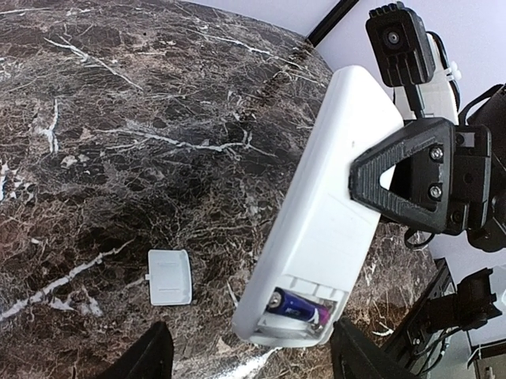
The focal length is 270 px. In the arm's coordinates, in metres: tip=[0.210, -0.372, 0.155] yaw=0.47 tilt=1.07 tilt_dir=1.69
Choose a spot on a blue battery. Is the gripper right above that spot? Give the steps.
Blue battery: pixel (287, 304)
Spot straight below the gripper: (250, 334)
Error right in the picture: about 0.011 m
Error up in the picture: about 0.011 m
Picture right, in the arm's axes = (cos(yaw), sin(yaw)) = (cos(0.47), sin(0.47)) = (0.892, 0.453)
Picture up, in the arm's axes = (-sin(yaw), cos(yaw)) = (-0.453, 0.892)
Move = error right * picture right + error up * picture up = 0.011 * (0.892, 0.453) + 0.011 * (-0.453, 0.892) = (0.005, 0.015) m
Target = tip + move = (0.210, -0.372) + (0.005, 0.015) = (0.215, -0.357) m
Length of the move = sqrt(0.005^2 + 0.015^2) = 0.016 m
Lined up (within 0.02 m)? 0.016 < 0.02, so yes
